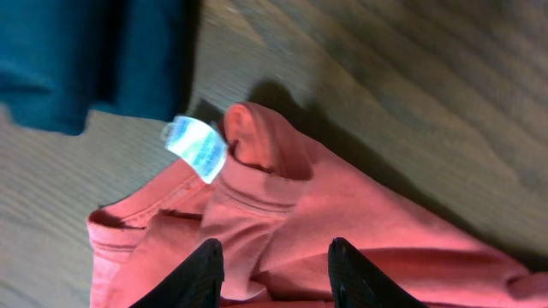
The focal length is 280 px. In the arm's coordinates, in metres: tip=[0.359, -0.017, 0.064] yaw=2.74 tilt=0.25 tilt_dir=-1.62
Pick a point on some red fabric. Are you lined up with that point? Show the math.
Red fabric: at (288, 199)
Spot straight below the gripper: (281, 205)
Gap right in the picture ≈ 0.003 m
Gap up in the picture ≈ 0.002 m
Picture right, in the arm's axes = (cos(yaw), sin(yaw)) = (cos(2.74), sin(2.74)) = (-0.920, 0.391)
Picture up, in the arm's axes = (-sin(yaw), cos(yaw)) = (-0.391, -0.920)
Move = gap right × picture right + gap up × picture up = 0.003 × (-0.920, 0.391) + 0.002 × (-0.391, -0.920) = (-0.004, -0.001) m
Goal = tip + move = (0.359, -0.017) + (-0.004, -0.001) = (0.355, -0.018) m
Length of the move = √((-0.004)² + (-0.001)²) = 0.004 m
Lined up (within 0.02 m)? 0.004 < 0.02, so yes
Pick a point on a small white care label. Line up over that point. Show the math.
Small white care label: at (194, 142)
Spot straight below the gripper: (281, 205)
Gap right in the picture ≈ -0.052 m
Gap up in the picture ≈ 0.025 m
Picture right, in the arm's axes = (cos(yaw), sin(yaw)) = (cos(2.74), sin(2.74)) = (-0.920, 0.391)
Picture up, in the arm's axes = (-sin(yaw), cos(yaw)) = (-0.391, -0.920)
Move = gap right × picture right + gap up × picture up = -0.052 × (-0.920, 0.391) + 0.025 × (-0.391, -0.920) = (0.038, -0.043) m
Goal = tip + move = (0.359, -0.017) + (0.038, -0.043) = (0.397, -0.060) m
Length of the move = √(0.038² + (-0.043)²) = 0.057 m
Lined up before moving (within 0.02 m)? 0.057 ≥ 0.02, so no
